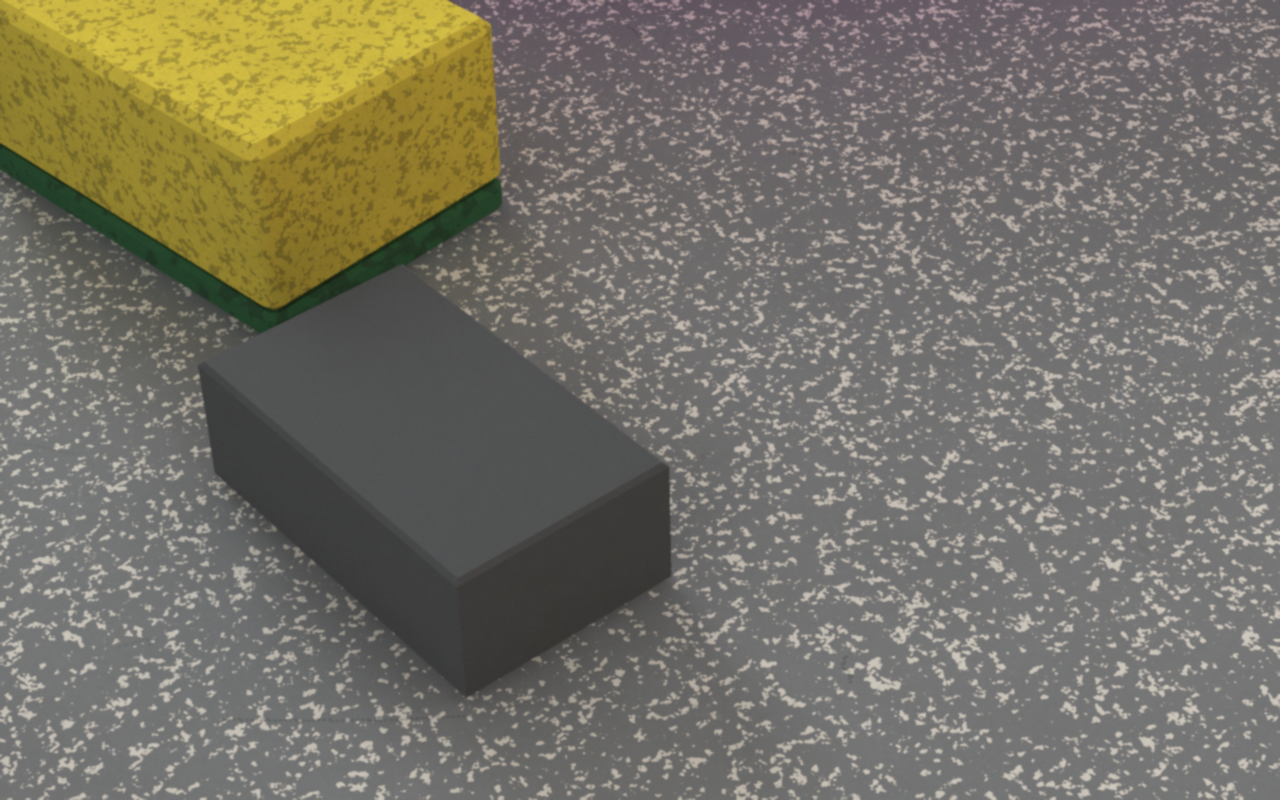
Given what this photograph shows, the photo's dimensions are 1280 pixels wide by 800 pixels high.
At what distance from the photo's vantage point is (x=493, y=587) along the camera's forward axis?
406 millimetres

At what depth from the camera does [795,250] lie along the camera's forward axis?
0.500m

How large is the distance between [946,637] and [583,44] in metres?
0.178

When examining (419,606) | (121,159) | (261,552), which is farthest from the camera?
(121,159)

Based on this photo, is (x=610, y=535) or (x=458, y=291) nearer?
(x=610, y=535)

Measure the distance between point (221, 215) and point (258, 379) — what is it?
4.7 centimetres

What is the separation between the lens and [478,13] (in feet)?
1.851

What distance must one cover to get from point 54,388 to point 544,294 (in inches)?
3.37

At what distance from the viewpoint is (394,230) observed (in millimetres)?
491

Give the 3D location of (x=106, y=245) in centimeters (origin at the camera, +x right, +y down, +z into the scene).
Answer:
(-9.6, -2.8, 50.6)

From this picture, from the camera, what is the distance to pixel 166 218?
487mm

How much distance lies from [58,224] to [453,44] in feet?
0.277

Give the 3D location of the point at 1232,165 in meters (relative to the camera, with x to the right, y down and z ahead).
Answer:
(0.109, -0.043, 0.518)

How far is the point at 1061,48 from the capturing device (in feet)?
1.803

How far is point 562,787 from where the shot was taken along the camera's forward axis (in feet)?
1.319

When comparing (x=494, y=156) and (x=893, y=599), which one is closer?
(x=893, y=599)

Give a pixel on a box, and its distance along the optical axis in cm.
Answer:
(438, 476), 41.8 cm

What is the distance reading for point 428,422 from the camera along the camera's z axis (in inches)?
16.85
